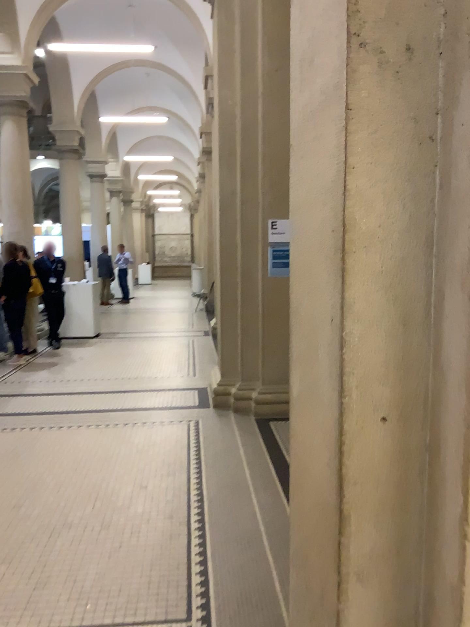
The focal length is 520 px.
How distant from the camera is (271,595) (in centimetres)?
230

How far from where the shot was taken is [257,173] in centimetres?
474

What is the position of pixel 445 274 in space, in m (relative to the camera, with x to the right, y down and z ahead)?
(0.40, -0.07, 0.99)

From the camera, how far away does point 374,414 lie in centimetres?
107

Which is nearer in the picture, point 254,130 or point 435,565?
point 435,565

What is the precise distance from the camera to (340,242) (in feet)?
3.38

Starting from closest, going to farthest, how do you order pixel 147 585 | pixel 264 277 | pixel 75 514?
1. pixel 147 585
2. pixel 75 514
3. pixel 264 277

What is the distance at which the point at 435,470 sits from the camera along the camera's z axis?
3.38ft

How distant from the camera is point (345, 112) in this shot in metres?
1.00

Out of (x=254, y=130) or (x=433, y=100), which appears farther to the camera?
(x=254, y=130)

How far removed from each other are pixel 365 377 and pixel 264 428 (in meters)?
3.56

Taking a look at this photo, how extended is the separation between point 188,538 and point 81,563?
55 centimetres

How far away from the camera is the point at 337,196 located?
1.03 meters

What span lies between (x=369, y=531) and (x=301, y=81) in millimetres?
1095

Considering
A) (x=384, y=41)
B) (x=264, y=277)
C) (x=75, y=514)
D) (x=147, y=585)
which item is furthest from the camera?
(x=264, y=277)

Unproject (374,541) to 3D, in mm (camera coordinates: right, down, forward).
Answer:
(291, 483, 1099)

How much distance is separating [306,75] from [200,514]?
2514 millimetres

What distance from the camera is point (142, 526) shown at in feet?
9.55

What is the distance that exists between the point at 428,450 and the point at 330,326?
324 millimetres

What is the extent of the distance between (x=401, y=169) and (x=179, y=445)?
3466mm

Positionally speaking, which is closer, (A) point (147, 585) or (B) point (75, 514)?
(A) point (147, 585)

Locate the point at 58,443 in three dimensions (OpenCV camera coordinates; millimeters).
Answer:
(-1449, 1076, 4270)

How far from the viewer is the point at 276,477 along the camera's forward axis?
3533mm
